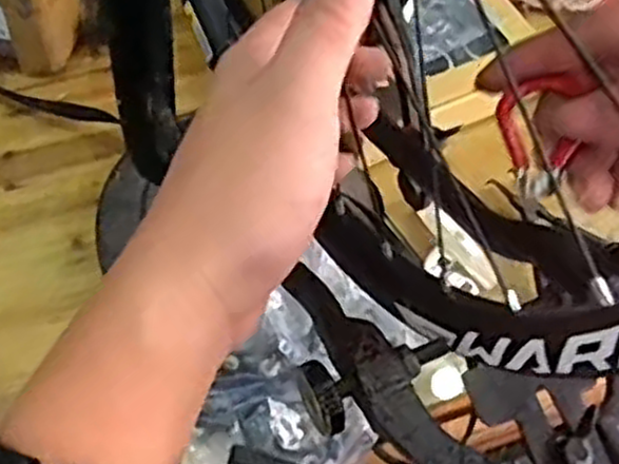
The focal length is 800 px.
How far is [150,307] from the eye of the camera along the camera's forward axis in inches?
8.41

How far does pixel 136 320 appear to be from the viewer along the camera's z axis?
21.3 centimetres

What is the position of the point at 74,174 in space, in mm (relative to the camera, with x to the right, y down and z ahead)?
(-219, -53, 734)

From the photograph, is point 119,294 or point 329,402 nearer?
point 119,294

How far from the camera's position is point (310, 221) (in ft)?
0.743

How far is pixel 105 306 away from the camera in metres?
0.212

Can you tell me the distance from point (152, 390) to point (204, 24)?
0.365 metres

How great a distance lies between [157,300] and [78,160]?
0.565 m

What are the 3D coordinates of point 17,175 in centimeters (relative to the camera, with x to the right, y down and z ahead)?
(-27.9, -5.4, 74.9)

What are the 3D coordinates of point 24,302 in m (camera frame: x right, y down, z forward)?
(-0.250, 0.062, 0.692)

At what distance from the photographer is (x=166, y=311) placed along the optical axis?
21.5 cm

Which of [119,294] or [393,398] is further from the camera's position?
[393,398]

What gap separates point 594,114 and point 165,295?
17.5 cm

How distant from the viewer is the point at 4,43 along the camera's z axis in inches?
30.50

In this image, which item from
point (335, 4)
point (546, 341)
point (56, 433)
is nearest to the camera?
point (56, 433)

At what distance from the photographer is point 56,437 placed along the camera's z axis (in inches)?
7.88

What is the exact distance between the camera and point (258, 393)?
61.9 cm

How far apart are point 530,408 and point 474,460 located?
29 mm

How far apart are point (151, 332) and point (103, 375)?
17mm

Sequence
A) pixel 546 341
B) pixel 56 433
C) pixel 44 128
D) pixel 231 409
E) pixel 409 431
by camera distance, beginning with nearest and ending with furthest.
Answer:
1. pixel 56 433
2. pixel 546 341
3. pixel 409 431
4. pixel 231 409
5. pixel 44 128

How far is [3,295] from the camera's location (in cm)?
68.9

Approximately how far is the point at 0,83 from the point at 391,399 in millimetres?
629

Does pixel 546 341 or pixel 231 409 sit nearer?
pixel 546 341
